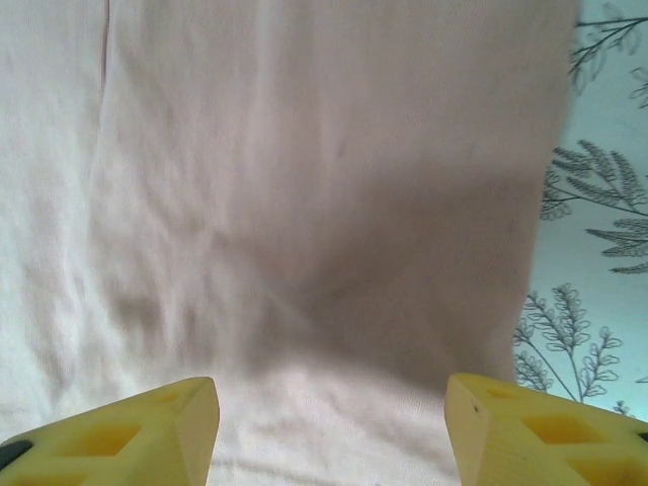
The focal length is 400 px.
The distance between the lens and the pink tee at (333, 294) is five inches.
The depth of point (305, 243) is five inches.
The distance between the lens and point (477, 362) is five inches.
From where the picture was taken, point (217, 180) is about five inches away.
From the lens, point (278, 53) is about five inches away.
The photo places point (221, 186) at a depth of five inches.
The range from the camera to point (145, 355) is six inches.
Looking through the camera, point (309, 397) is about five inches away.
